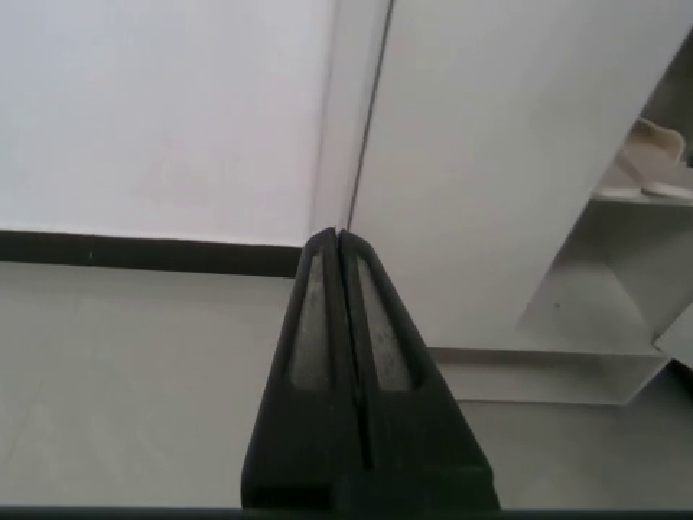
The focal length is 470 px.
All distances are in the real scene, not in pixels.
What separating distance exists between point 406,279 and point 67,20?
505 millimetres

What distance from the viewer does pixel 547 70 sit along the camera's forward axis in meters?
0.384

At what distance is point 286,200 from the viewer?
2.351ft

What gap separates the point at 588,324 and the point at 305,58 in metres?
0.521

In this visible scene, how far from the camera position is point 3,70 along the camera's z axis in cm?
55.3

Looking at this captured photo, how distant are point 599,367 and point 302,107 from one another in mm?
602

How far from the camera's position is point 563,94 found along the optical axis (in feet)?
1.312

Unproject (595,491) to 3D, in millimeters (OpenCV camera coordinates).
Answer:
(326, 306, 645)

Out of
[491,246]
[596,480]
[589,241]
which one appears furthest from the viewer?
[589,241]

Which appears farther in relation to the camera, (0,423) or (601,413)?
(601,413)

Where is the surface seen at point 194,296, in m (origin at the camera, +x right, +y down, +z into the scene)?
(-0.247, 0.059, 0.735)

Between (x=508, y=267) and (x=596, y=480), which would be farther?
(x=596, y=480)

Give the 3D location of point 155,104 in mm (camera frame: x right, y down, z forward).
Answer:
(-257, -208, 605)

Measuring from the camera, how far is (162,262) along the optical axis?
74.8 cm

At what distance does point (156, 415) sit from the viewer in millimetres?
594

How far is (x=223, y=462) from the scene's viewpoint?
568 mm

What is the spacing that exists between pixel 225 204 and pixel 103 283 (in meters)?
0.243

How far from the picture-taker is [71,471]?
1.727ft

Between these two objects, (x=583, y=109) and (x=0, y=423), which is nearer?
(x=583, y=109)

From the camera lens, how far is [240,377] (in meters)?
0.655

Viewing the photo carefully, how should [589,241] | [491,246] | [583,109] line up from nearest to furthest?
1. [583,109]
2. [491,246]
3. [589,241]

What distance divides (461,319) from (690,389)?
1.582ft

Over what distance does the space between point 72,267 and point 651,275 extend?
872 mm
